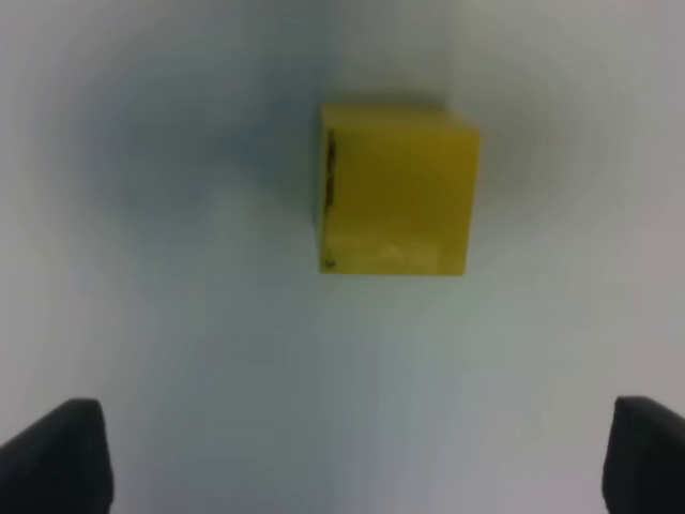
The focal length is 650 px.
[request] Could you work out the distance between pixel column 420, row 240 and the yellow cube at pixel column 396, row 192 in m?
[reply] I'd say 0.014 metres.
[request] What's the z-distance of the can from the camera in m?
[reply] This image doesn't seem to have a can in it.
